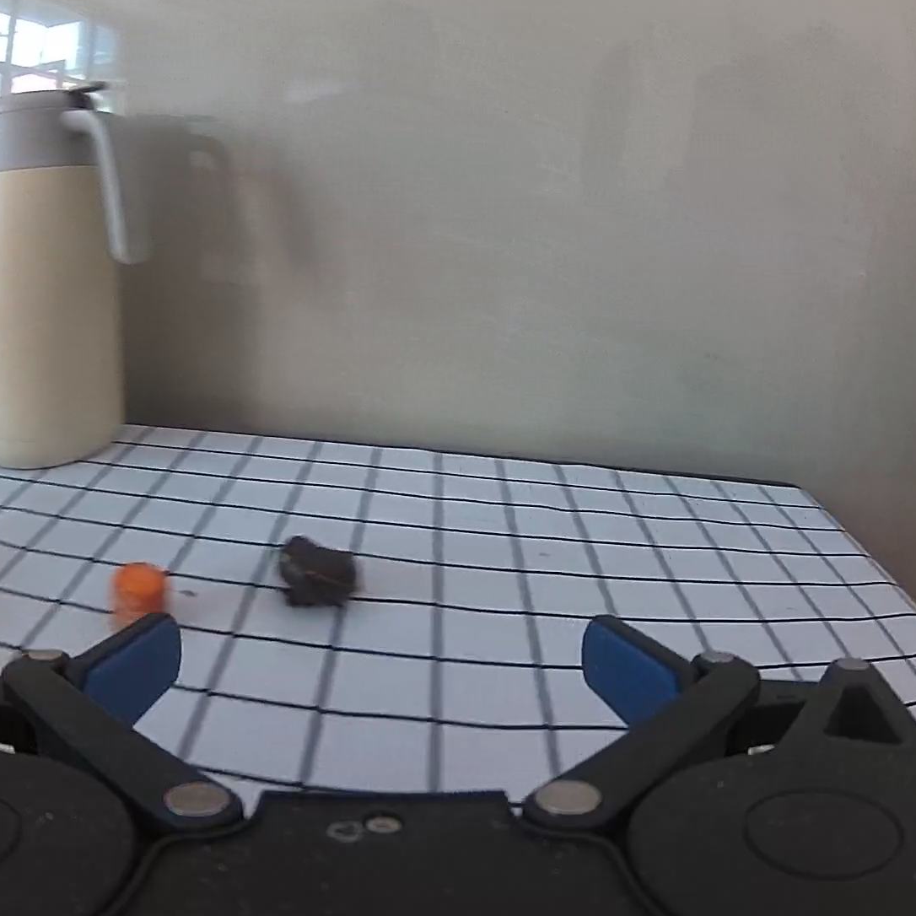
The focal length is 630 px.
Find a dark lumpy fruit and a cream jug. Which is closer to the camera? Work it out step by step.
Dark lumpy fruit: pixel (318, 571), depth ≈ 29.1 cm
Cream jug: pixel (41, 278), depth ≈ 36.8 cm
Comparison: 29.1 < 36.8
Closer: dark lumpy fruit
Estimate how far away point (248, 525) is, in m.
0.374
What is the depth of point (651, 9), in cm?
37.6
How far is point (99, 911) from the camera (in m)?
0.039
